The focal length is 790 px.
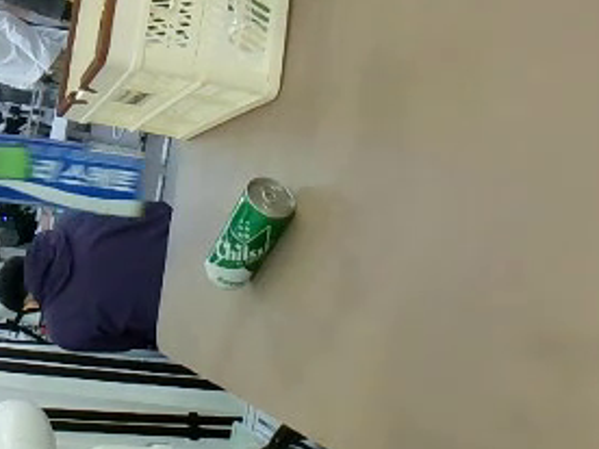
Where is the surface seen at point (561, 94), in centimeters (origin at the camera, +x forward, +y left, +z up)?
(44.3, -15.5, 7.8)

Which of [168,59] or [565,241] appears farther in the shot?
[168,59]

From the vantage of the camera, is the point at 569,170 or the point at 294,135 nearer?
the point at 569,170

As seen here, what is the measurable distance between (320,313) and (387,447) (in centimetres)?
16.9

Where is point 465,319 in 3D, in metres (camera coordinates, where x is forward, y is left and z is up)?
(0.495, -0.108, -0.059)

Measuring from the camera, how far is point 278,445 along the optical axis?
948 millimetres

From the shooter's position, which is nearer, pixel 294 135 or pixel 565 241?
pixel 565 241

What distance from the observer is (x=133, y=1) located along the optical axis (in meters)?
0.782

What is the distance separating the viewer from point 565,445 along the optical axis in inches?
15.34

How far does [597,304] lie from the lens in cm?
39.1

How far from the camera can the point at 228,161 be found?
3.276 ft

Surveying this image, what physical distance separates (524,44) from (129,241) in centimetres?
153.9

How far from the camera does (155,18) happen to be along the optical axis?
2.612ft

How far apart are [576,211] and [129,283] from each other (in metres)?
1.600

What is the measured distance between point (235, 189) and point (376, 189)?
13.95 inches

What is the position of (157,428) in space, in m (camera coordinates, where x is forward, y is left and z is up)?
(1.714, 0.318, -0.462)

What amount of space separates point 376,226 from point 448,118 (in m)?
0.115

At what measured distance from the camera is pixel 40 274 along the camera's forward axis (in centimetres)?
196.6

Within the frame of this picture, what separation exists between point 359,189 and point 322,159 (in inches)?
3.41

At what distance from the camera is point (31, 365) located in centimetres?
173.5

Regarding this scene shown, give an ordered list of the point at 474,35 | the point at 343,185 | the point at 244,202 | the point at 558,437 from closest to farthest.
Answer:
the point at 558,437 → the point at 474,35 → the point at 343,185 → the point at 244,202

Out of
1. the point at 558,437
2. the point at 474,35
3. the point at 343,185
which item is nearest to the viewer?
the point at 558,437

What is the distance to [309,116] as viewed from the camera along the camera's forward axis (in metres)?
0.783
